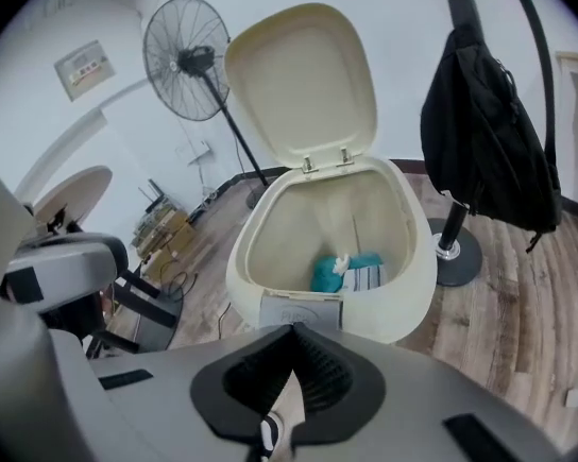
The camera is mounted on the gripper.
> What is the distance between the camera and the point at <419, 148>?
70.5 centimeters
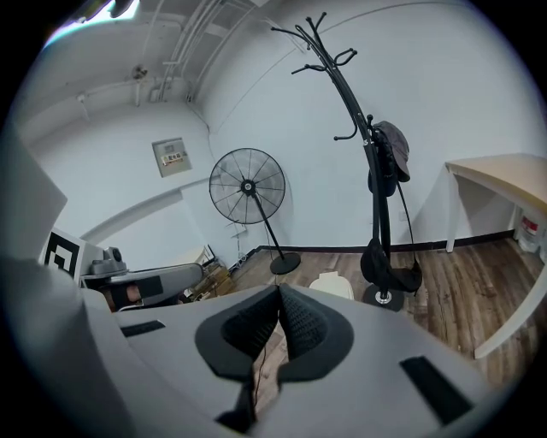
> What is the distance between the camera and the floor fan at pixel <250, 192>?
141.5 centimeters
